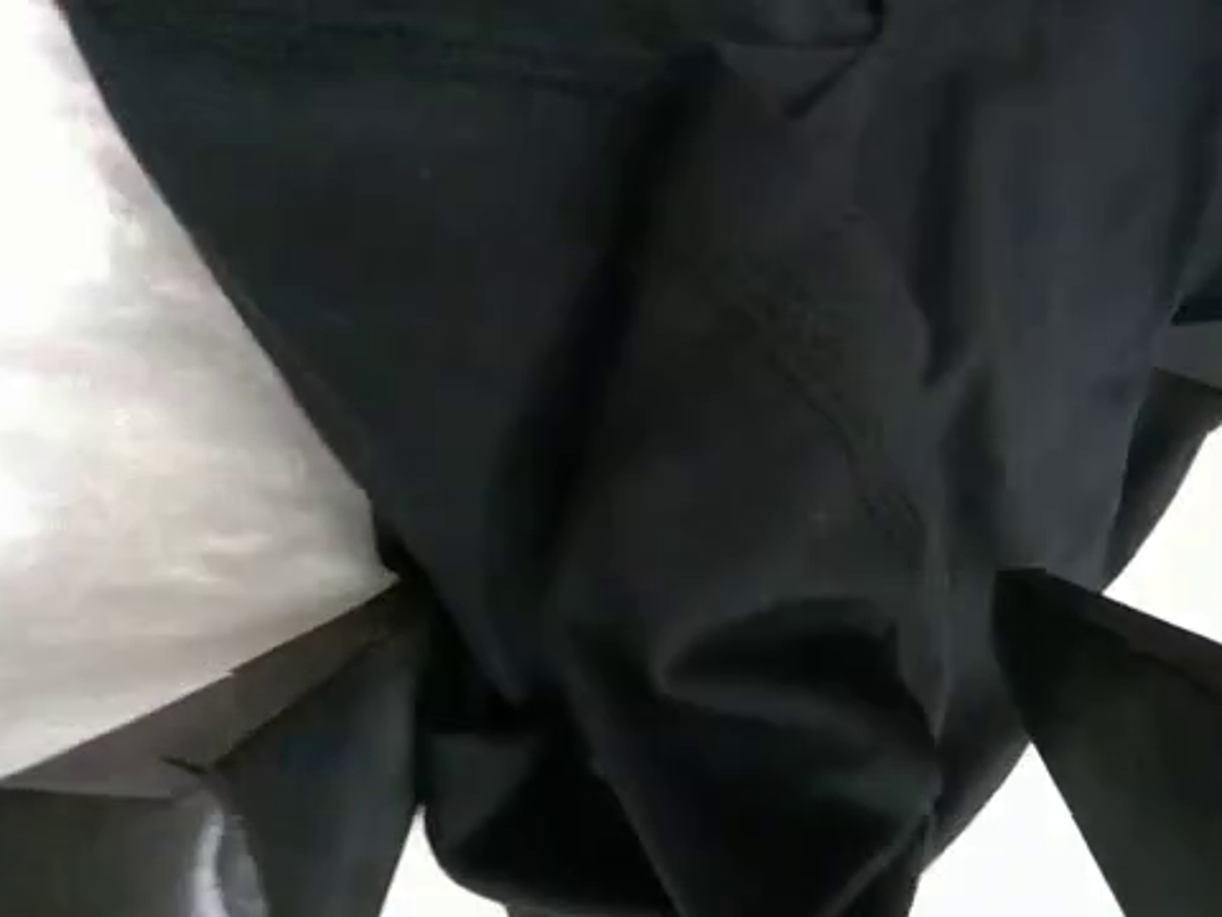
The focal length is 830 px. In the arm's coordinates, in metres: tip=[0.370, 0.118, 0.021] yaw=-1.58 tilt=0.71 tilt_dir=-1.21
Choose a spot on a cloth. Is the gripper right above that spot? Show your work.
Cloth: at (691, 638)
Where the gripper would land: (712, 608)
Gap right in the picture ≈ -0.002 m
Gap up in the picture ≈ -0.005 m
Picture right, in the arm's axes = (cos(yaw), sin(yaw)) = (cos(-1.58), sin(-1.58)) = (-0.009, -1.000)
Picture up, in the arm's axes = (-sin(yaw), cos(yaw)) = (1.000, -0.009)
Move = gap right × picture right + gap up × picture up = -0.002 × (-0.009, -1.000) + (-0.005) × (1.000, -0.009) = (-0.005, 0.002) m
Goal = tip + move = (0.370, 0.118) + (-0.005, 0.002) = (0.365, 0.120) m
Length of the move = √((-0.005)² + 0.002²) = 0.005 m
Lined up (within 0.02 m)? 0.005 < 0.02, so yes
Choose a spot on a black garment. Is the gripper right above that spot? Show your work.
Black garment: at (665, 739)
Where the gripper would land: (712, 608)
Gap right in the picture ≈ -0.005 m
Gap up in the picture ≈ -0.019 m
Picture right, in the arm's axes = (cos(yaw), sin(yaw)) = (cos(-1.58), sin(-1.58)) = (-0.009, -1.000)
Picture up, in the arm's axes = (-sin(yaw), cos(yaw)) = (1.000, -0.009)
Move = gap right × picture right + gap up × picture up = -0.005 × (-0.009, -1.000) + (-0.019) × (1.000, -0.009) = (-0.019, 0.005) m
Goal = tip + move = (0.370, 0.118) + (-0.019, 0.005) = (0.351, 0.123) m
Length of the move = √((-0.019)² + 0.005²) = 0.01965 m
Lined up (within 0.02 m)? 0.01965 < 0.02, so yes
